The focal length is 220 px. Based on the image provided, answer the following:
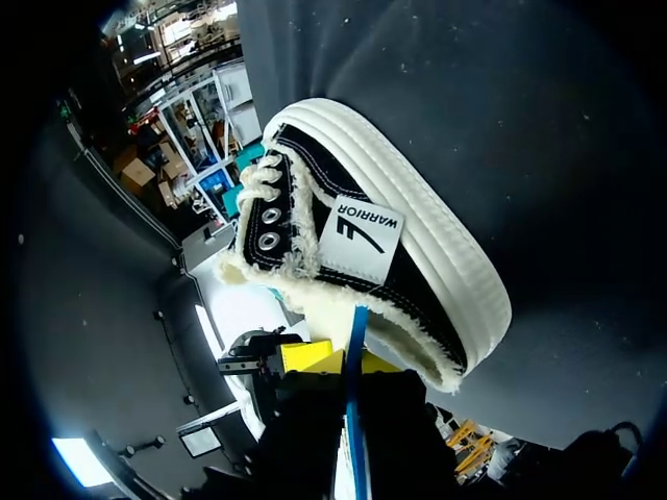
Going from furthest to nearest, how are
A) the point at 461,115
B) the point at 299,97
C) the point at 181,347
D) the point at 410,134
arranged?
1. the point at 181,347
2. the point at 299,97
3. the point at 410,134
4. the point at 461,115

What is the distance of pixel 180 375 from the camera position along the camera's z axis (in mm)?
2397

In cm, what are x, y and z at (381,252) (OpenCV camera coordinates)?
(1.5, -0.6, 9.3)

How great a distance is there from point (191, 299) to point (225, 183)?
80.10 inches

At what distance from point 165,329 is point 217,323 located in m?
1.011

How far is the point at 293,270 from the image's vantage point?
0.095 meters

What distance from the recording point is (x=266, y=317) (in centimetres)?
322.3

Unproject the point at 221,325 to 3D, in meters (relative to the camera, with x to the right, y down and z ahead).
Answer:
(-2.090, 0.990, 3.094)

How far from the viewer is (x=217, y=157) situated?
88.35 inches

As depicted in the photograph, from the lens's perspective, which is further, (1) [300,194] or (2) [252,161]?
(2) [252,161]

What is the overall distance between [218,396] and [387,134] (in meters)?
3.927

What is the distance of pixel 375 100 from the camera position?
99mm

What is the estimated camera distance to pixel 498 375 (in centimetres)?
12.1

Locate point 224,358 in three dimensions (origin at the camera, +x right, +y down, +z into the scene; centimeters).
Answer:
(-11.8, 8.9, 17.2)

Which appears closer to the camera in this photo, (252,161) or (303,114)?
(303,114)

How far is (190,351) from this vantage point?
2.727 metres

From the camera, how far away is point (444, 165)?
0.090 metres

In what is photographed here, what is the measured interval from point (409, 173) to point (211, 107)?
2799 millimetres

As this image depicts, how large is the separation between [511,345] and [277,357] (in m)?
0.191

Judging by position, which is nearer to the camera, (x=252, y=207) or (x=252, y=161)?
(x=252, y=207)

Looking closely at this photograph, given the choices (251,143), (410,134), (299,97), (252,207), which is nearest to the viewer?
(410,134)

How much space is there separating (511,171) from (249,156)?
5.546 ft

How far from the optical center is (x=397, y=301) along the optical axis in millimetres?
88
